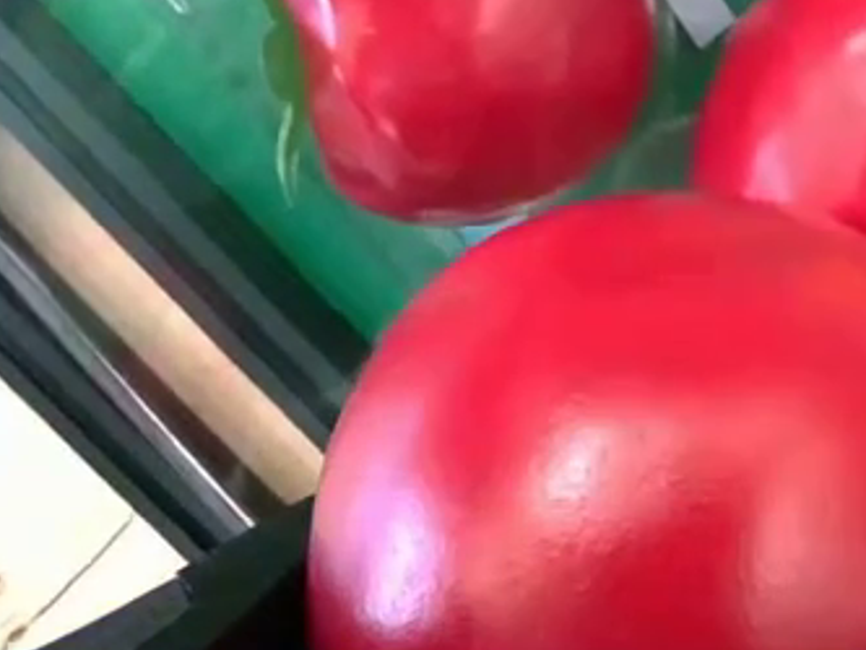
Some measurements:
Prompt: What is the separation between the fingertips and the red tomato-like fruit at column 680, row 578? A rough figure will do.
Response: 5 cm

